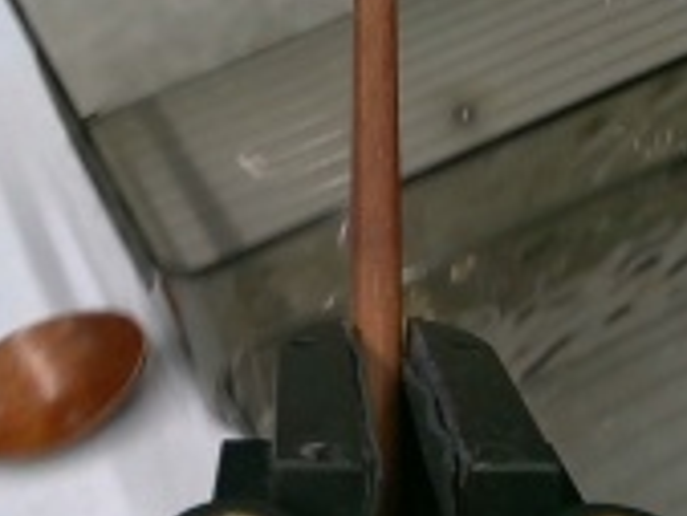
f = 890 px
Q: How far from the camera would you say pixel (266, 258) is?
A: 19.5 centimeters
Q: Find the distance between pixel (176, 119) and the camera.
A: 33.4 centimeters
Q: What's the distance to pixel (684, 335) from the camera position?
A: 26.3 centimeters
